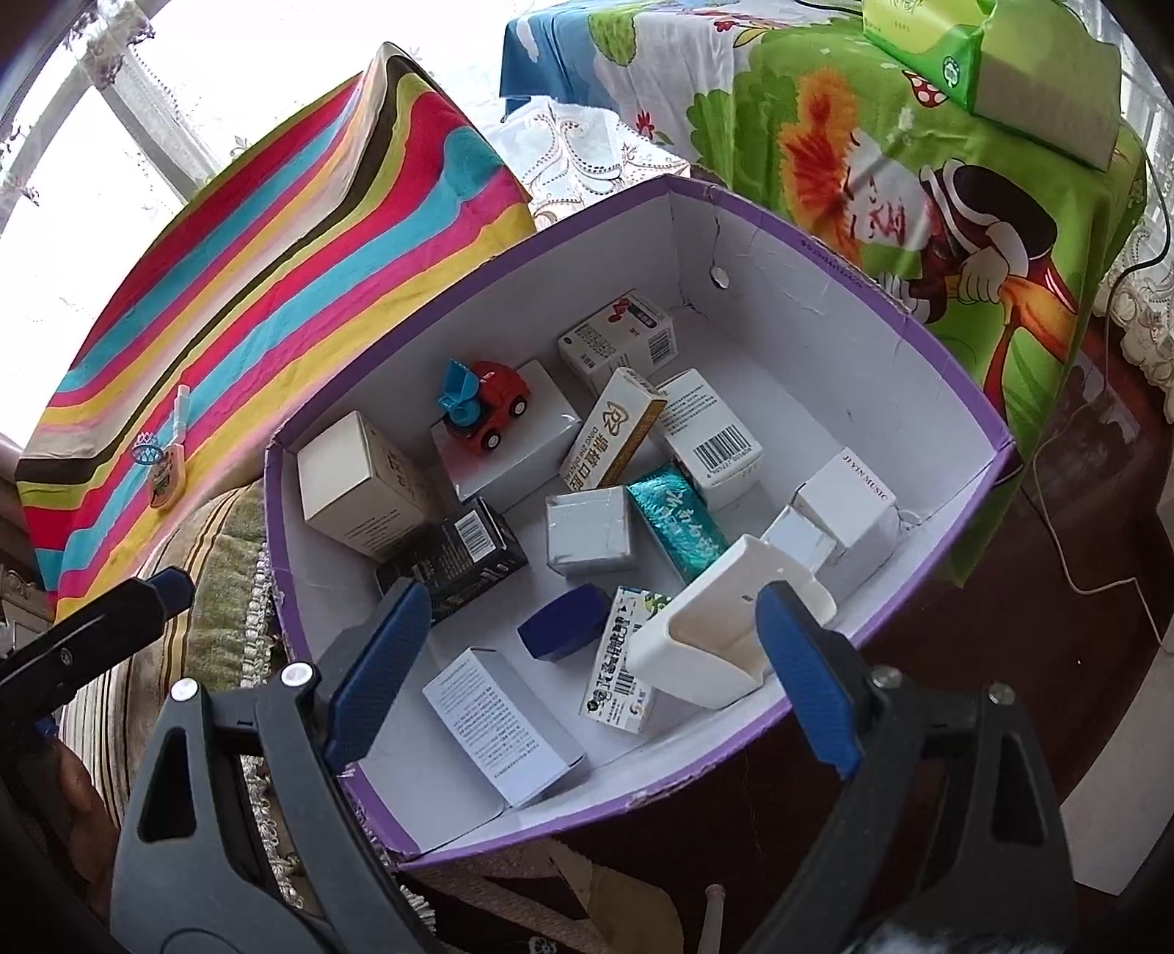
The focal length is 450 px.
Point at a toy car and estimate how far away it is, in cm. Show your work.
Location: (483, 395)
Edges: (469, 450), (494, 362)
Span in pixels = √((494 − 469)² + (450 − 362)²) = 91 px
True span ≈ 5.4 cm
Depth = focal length × true span / span in pixels = 450 × 5.4 / 91 = 26.7 cm
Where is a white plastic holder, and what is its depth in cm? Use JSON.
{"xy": [698, 650], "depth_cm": 17.2}
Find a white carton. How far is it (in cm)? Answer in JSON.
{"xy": [365, 494], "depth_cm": 21.2}
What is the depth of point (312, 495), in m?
0.21
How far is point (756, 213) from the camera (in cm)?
20.3
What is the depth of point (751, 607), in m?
0.17
